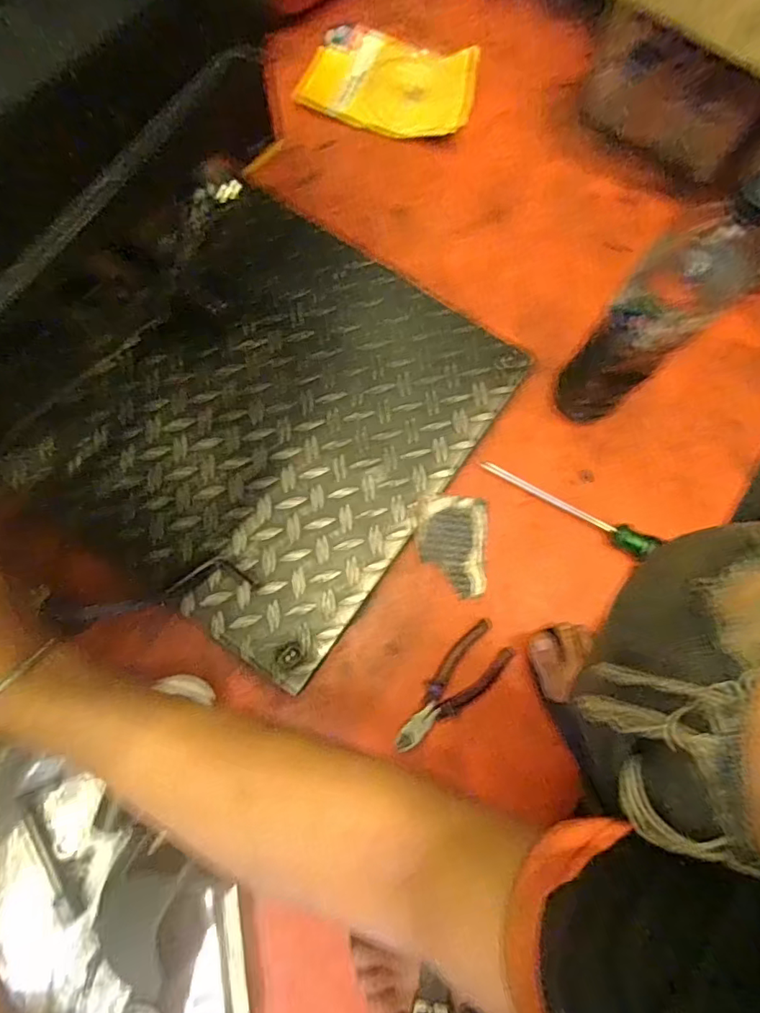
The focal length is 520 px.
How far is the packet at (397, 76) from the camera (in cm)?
76.5
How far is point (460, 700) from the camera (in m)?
0.539
